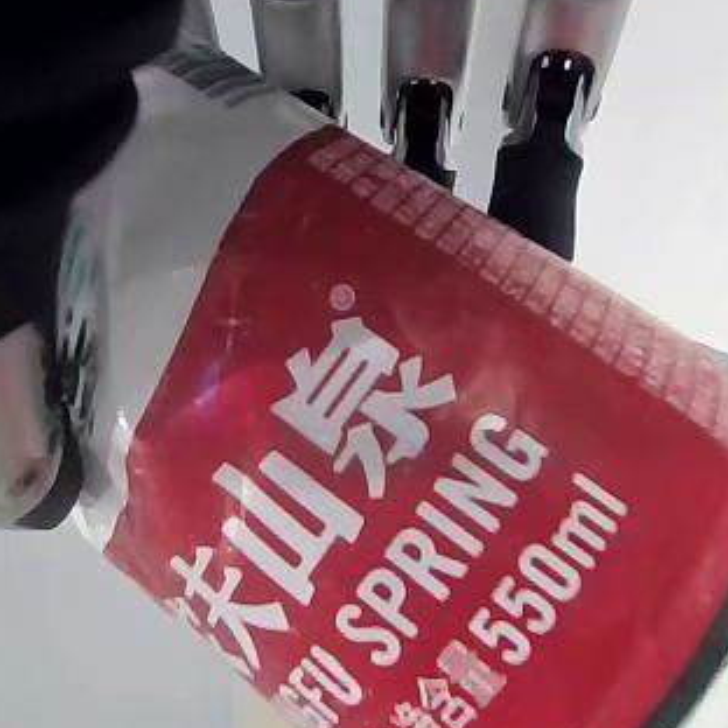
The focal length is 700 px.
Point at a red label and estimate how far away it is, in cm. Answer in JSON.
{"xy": [453, 500], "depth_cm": 6.6}
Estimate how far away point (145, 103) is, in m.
0.083
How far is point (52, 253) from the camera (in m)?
0.061
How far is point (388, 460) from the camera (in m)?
0.067
